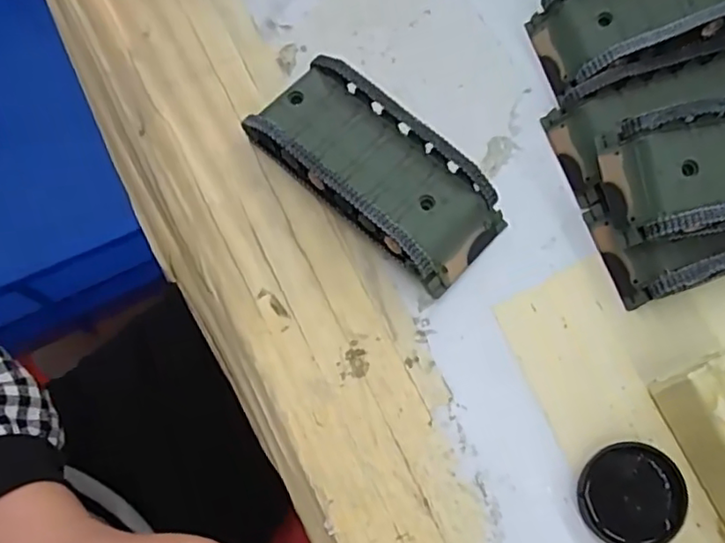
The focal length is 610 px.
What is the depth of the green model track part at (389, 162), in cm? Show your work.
Edges: (284, 90), (478, 257)
Physical size: about 9.7 cm
Apparent size = sqrt((478 - 284)^2 + (257 - 90)^2) = 256 px
Depth = focal length * physical size / apparent size = 610 * 9.7 / 256 = 23.1 cm
